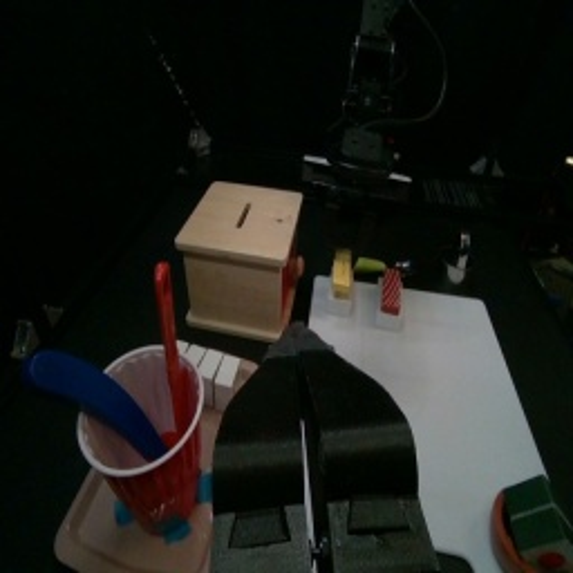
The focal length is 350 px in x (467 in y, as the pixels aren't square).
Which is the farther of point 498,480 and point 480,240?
point 480,240

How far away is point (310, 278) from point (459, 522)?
34.4 cm

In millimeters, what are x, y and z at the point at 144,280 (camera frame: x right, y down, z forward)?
(-244, -11, 596)

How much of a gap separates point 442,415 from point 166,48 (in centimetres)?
80.1

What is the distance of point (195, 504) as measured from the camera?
34.3 centimetres

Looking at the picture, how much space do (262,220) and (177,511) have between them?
0.979 feet

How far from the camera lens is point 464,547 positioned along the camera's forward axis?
1.061ft

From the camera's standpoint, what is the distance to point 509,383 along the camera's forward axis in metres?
0.448

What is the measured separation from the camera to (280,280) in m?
0.459

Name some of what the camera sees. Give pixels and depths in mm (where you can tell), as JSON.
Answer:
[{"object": "egg", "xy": [339, 274]}, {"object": "wooden box", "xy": [240, 251], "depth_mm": 446}]

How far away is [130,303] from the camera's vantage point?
0.558 metres

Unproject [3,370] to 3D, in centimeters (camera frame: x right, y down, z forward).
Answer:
(-36.4, 7.8, 44.5)

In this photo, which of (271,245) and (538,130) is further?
(538,130)

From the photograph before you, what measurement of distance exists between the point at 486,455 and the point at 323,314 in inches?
9.80

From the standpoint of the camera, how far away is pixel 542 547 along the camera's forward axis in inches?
10.63

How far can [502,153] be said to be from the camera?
0.852 meters

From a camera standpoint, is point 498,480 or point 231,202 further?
point 231,202

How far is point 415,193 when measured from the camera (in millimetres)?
832
